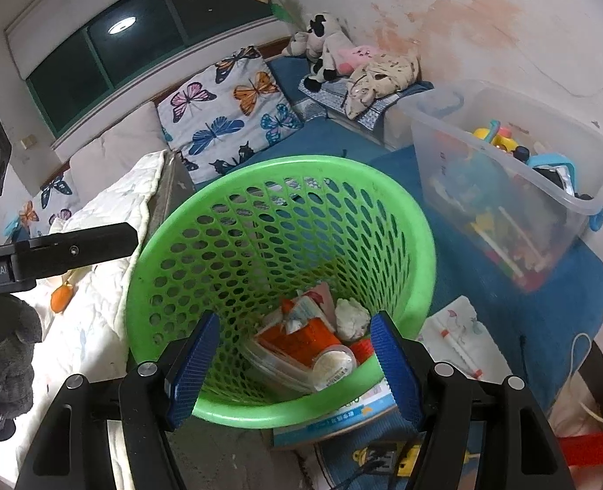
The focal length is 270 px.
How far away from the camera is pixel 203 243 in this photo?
1.011ft

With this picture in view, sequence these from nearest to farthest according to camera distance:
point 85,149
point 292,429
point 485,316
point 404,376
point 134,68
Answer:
point 404,376 → point 292,429 → point 485,316 → point 85,149 → point 134,68

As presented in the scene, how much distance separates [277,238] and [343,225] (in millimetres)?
94

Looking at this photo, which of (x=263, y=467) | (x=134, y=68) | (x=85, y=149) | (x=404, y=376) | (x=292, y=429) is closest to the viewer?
(x=404, y=376)

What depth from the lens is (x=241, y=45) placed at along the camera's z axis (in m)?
1.525

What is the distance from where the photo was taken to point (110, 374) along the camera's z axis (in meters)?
0.163

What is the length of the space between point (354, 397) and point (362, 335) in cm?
23.7

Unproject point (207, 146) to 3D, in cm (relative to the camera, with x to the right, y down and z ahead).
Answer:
(-40.6, -42.8, 107.1)

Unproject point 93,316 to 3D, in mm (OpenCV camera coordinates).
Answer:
(-226, 78, 223)

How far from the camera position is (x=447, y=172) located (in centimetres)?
45.8

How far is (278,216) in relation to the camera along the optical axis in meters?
0.341

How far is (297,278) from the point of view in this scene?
41.5cm

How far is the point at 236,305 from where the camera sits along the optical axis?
1.212 feet

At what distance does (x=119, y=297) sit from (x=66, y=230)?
1.614ft

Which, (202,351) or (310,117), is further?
(310,117)

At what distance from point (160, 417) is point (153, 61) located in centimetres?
224.9

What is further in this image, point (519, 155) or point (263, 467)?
point (519, 155)

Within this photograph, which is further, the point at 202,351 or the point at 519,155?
the point at 519,155

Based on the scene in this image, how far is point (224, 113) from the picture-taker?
103.8 cm

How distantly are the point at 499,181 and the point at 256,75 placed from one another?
3.566 feet

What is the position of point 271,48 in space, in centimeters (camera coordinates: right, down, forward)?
(-14.7, -99.5, 110.3)

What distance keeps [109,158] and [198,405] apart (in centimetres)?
129.6

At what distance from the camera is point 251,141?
110.7 cm
